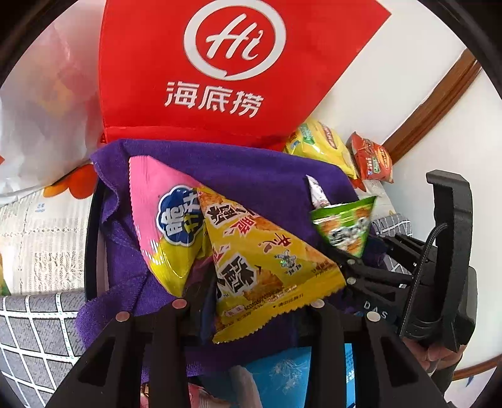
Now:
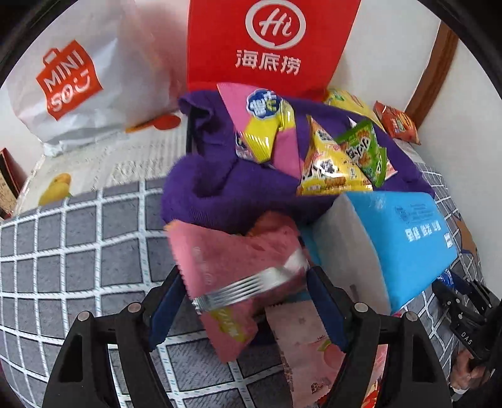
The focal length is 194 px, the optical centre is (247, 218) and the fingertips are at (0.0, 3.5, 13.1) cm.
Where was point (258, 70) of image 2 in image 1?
[196, 110]
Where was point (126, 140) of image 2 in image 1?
[43, 211]
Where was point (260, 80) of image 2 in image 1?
[198, 123]
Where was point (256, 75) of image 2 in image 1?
[193, 117]
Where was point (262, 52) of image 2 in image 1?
[205, 85]
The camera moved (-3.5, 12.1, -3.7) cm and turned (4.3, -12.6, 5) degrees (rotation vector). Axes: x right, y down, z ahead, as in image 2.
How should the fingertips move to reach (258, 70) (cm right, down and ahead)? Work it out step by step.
In image 1: (196, 110)
Lens distortion: too large to triangulate
Estimated depth ≈ 21.6 cm
Right of the camera ≈ 1.5 cm
Down from the camera ≈ -21.1 cm
Offset = (right, down, depth) - fingertips = (1.5, -21.1, 21.6) - (0.0, 3.5, 13.1) = (1.5, -24.6, 8.5) cm
Would the fingertips close on that exact spot? no
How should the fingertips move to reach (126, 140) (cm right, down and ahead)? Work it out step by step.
In image 1: (43, 211)
Lens distortion: too large to triangulate
Estimated depth ≈ 19.9 cm
Right of the camera ≈ -15.6 cm
Down from the camera ≈ -9.9 cm
Offset = (right, down, depth) - fingertips = (-15.6, -9.9, 19.9) - (0.0, 3.5, 13.1) = (-15.6, -13.4, 6.8) cm
Would the fingertips close on that exact spot? no
